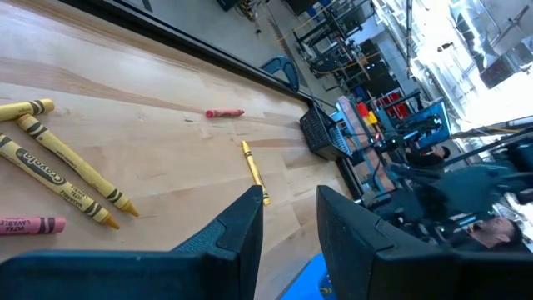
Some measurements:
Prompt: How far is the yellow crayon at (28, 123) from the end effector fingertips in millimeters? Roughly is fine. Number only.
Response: 171

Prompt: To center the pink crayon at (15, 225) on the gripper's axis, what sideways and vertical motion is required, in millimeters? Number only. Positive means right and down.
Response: (-140, 26)

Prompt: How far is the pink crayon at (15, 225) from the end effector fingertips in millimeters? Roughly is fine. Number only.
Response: 143

